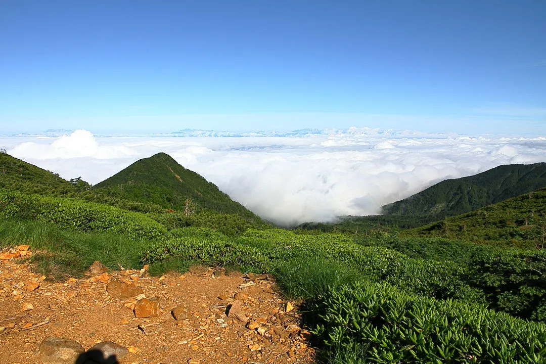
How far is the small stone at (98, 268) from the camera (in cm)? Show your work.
Edges: (87, 269), (107, 269)
True span ≈ 35.0 cm
Span in the image = 107 − 87 = 20 px
Focal length ≈ 320 px
Depth = focal length × true span / span in the image = 320 × 35.0 / 20 = 560.0 cm
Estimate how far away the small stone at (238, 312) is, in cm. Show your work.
Edges: (228, 310), (248, 318)
True span ≈ 29.5 cm
Span in the image = √((248 − 228)² + (318 − 310)²) = 22 px
Depth = focal length × true span / span in the image = 320 × 29.5 / 22 = 429.1 cm
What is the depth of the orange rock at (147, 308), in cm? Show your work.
Edges: (133, 309), (160, 309)
True span ≈ 35.7 cm
Span in the image = 160 − 133 = 27 px
Depth = focal length × true span / span in the image = 320 × 35.7 / 27 = 423.1 cm
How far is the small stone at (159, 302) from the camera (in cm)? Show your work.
Edges: (149, 297), (164, 308)
True span ≈ 26.5 cm
Span in the image = √((164 − 149)² + (308 − 297)²) = 19 px
Depth = focal length × true span / span in the image = 320 × 26.5 / 19 = 446.3 cm
